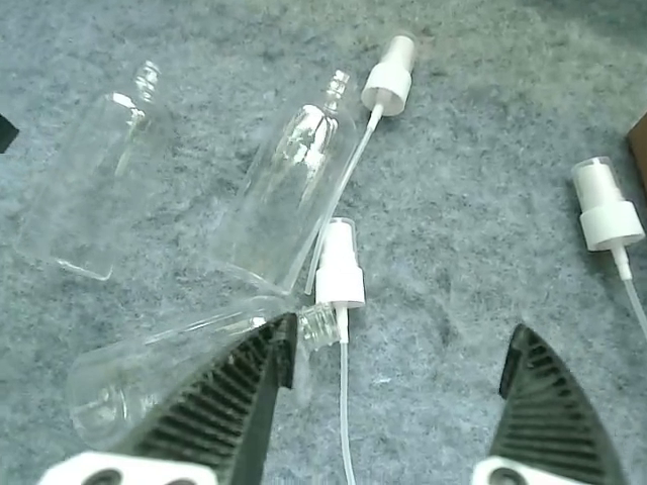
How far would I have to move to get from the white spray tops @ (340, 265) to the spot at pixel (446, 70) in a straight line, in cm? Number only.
12.7
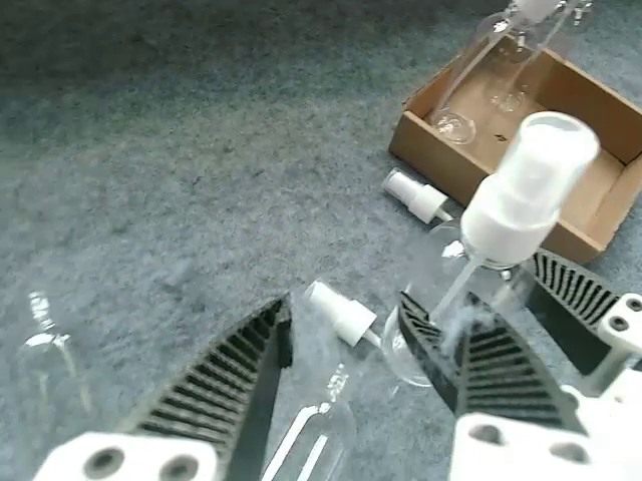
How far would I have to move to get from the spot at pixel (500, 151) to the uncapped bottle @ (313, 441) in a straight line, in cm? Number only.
25.7
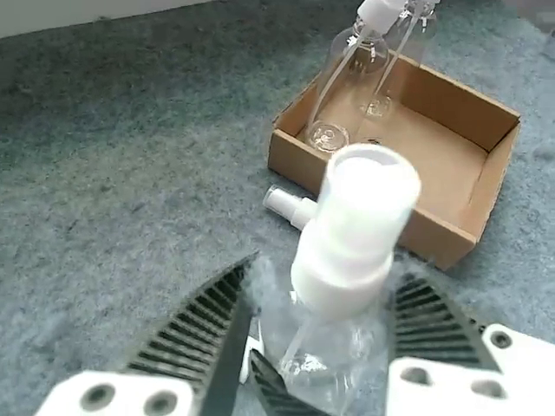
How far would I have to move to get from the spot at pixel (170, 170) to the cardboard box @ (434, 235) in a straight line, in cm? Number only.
19.1
